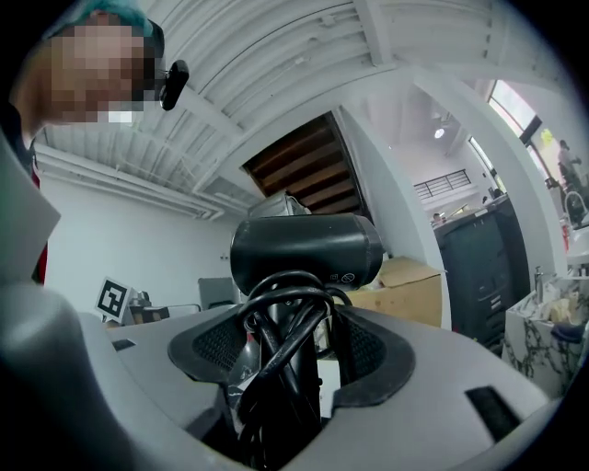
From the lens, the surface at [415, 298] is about forty-three centimetres away.
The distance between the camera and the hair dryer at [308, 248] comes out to ten centimetres.
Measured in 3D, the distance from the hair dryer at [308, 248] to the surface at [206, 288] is two hundred forty centimetres.
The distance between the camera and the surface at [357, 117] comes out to ninety-four centimetres.
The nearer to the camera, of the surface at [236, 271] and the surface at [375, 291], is the surface at [236, 271].
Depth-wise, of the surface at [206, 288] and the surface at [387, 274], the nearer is the surface at [387, 274].
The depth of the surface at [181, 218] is two hundred centimetres.
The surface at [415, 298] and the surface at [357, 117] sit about one hundred forty centimetres from each other.
